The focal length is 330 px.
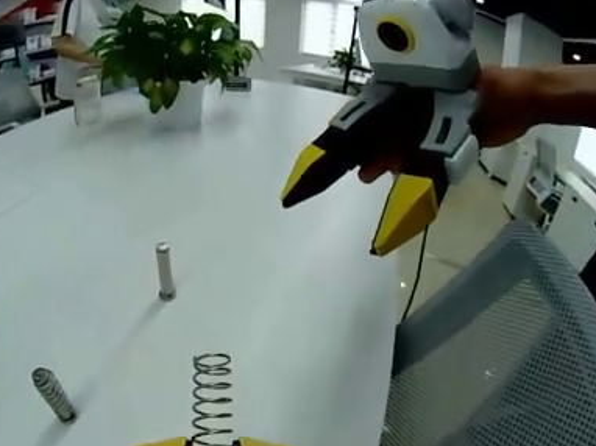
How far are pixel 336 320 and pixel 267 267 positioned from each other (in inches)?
3.80

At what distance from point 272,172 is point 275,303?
12.76 inches

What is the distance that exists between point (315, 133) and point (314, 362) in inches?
28.04

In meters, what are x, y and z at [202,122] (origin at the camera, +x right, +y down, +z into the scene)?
(-0.242, -0.278, 0.837)

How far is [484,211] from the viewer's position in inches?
120.67

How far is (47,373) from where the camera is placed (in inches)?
5.45

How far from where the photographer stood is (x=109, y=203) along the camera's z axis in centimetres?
42.1

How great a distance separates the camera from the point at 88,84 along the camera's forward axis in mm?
735

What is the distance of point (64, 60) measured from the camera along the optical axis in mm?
1169

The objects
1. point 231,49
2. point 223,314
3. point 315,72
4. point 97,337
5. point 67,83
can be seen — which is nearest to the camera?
point 97,337

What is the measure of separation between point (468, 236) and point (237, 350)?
8.699 ft

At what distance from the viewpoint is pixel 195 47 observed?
634mm

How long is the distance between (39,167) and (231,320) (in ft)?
1.836

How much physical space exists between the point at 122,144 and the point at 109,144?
3.2 cm

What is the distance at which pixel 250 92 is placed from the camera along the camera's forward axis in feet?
4.472

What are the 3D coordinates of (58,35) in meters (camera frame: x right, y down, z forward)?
(-0.953, -0.920, 1.014)

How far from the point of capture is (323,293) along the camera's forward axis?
13.16 inches

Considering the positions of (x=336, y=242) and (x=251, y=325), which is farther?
(x=336, y=242)

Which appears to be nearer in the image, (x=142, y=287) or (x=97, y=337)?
(x=97, y=337)

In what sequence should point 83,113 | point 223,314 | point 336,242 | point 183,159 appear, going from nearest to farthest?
point 223,314
point 336,242
point 183,159
point 83,113

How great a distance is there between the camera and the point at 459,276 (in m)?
0.280

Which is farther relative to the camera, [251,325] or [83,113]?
[83,113]

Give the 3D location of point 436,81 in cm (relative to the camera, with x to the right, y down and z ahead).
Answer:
(9.7, -9.7, 19.6)
